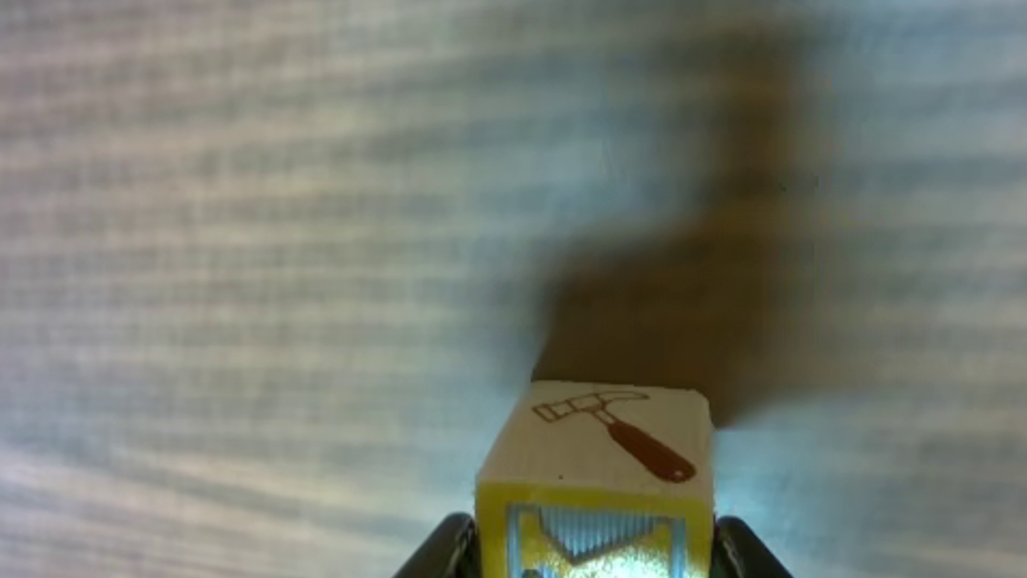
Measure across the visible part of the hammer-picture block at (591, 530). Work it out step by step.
Actual span ~ 3.0 cm
Edges: (477, 523), (711, 539)
Span in pixels = sqrt((711 - 477)**2 + (539 - 523)**2) = 235 px
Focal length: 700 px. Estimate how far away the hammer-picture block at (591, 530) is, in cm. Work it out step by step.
Depth = focal length * actual span / span in pixels = 700 * 3.0 / 235 = 8.9 cm
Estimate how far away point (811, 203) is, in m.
0.099
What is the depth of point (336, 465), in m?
0.126
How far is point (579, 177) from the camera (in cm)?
10.3
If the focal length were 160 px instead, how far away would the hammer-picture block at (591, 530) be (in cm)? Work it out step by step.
Depth = focal length * actual span / span in pixels = 160 * 3.0 / 235 = 2.0 cm
